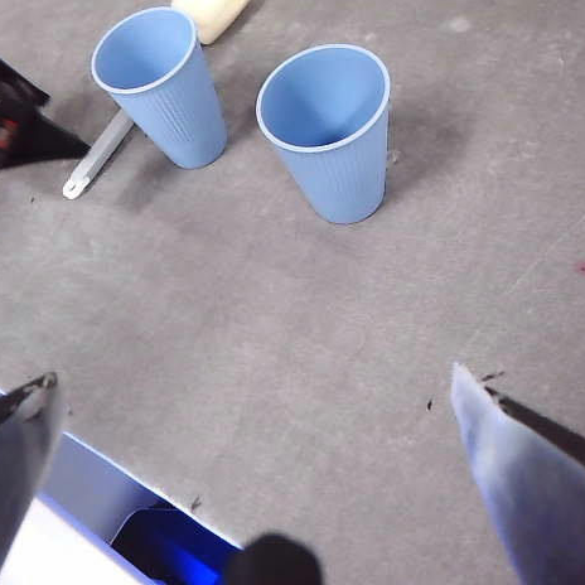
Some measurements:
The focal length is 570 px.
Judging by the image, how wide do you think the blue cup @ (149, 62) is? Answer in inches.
That'd be about 2.7in.

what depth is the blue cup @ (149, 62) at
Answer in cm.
About 45.5cm from the camera.

